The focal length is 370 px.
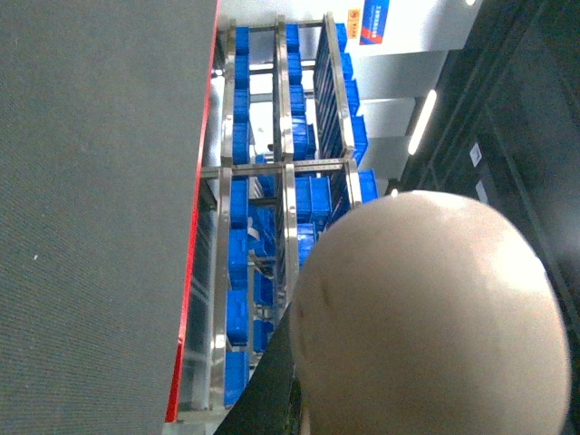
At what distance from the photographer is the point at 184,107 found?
0.62 meters

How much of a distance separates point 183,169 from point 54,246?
330 millimetres

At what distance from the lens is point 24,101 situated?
0.817 ft

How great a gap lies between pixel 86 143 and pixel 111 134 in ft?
0.17

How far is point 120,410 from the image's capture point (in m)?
0.34

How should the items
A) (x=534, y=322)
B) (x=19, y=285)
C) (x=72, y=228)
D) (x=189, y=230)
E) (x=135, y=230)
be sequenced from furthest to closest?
(x=189, y=230) > (x=135, y=230) > (x=72, y=228) > (x=19, y=285) > (x=534, y=322)

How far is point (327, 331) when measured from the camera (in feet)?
0.23

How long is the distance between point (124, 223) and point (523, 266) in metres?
0.38

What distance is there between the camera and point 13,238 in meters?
0.23

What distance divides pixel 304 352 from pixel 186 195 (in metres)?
0.55

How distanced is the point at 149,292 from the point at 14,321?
191mm

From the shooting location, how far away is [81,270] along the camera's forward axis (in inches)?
11.74

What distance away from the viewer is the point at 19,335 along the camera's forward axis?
234 millimetres

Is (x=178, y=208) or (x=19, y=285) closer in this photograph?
(x=19, y=285)

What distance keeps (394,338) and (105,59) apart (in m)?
0.41

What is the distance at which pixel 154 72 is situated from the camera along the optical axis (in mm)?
496

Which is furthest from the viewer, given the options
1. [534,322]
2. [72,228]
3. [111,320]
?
[111,320]

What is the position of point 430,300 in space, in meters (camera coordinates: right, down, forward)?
(0.022, 0.013, 0.061)

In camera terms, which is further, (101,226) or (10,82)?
(101,226)

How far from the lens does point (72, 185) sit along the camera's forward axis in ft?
0.97

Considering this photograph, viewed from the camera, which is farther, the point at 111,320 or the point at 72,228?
the point at 111,320

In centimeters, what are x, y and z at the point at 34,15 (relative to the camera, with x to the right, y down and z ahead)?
(-19.6, -15.3, 26.5)

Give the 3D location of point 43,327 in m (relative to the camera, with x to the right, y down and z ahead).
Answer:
(-0.183, 0.076, 0.253)
